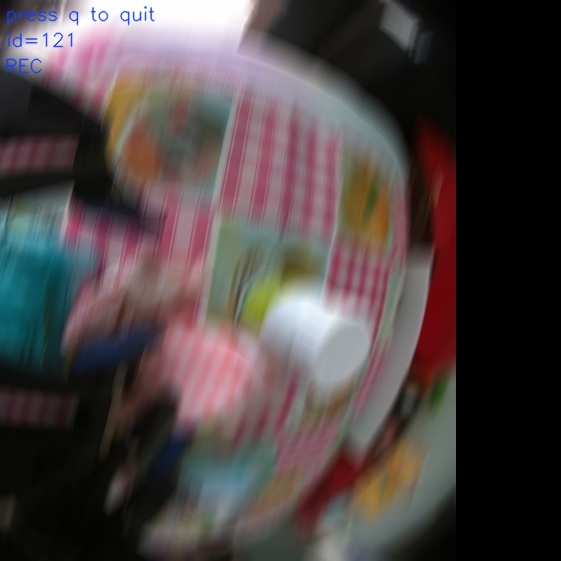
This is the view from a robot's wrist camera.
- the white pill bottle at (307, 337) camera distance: 9.1cm
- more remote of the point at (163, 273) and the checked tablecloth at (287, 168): The checked tablecloth at (287, 168)
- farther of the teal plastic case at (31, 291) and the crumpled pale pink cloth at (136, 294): The crumpled pale pink cloth
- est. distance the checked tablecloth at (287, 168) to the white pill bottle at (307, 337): 15.3cm
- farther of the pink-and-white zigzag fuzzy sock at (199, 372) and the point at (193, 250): The point at (193, 250)
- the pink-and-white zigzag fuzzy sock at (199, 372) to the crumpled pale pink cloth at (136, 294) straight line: 6.3cm
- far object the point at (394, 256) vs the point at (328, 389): The point at (394, 256)
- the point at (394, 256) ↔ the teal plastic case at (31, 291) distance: 36.4cm
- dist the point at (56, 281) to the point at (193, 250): 10.8cm
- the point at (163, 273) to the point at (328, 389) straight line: 11.3cm
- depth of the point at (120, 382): 7.4cm
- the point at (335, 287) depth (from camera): 20.1cm
